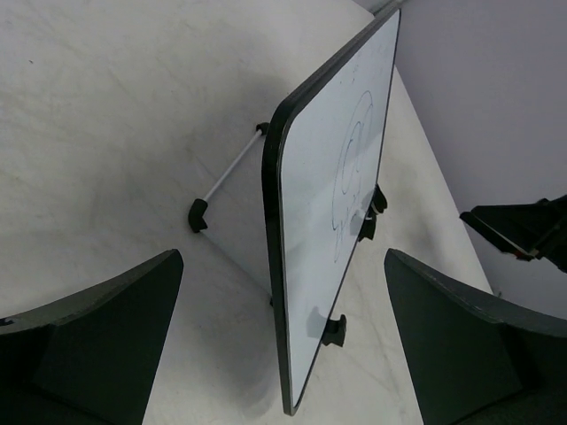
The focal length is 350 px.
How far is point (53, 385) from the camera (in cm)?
6.9
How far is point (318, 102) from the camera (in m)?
0.139
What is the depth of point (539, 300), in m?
0.772
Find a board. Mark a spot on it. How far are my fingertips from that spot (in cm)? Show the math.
Where the fingertips would meet: at (282, 258), depth: about 14.9 cm
Board: at (322, 154), depth: about 16.3 cm
Ahead = object depth - fingertip depth = 16.3 - 14.9 = 1.4 cm
Right of the fingertips: about 1.8 cm
Down from the fingertips: about -4.7 cm
Total distance = sqrt(ahead^2 + right^2 + down^2) = sqrt(1.4^2 + 1.8^2 + (-4.7)^2) = 5.2 cm
